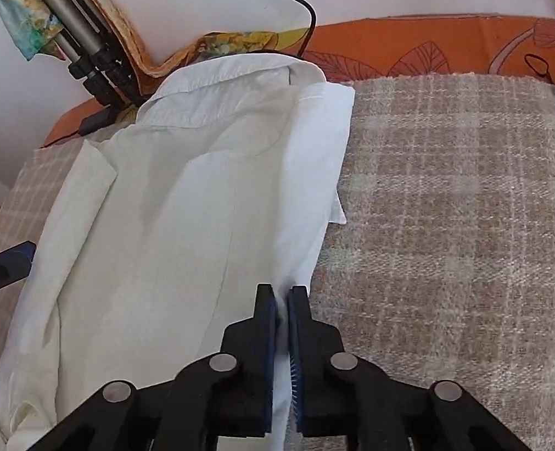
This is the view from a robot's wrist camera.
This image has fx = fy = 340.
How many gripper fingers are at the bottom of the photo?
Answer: There are two gripper fingers at the bottom.
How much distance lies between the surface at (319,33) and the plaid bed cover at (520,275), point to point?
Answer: 21.5 cm
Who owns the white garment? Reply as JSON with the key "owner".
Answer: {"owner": "can't tell from the photo"}
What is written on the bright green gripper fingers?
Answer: The gripper fingers are black, not bright green, and no writing can be seen on them.
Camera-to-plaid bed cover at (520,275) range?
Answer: 10.0 cm
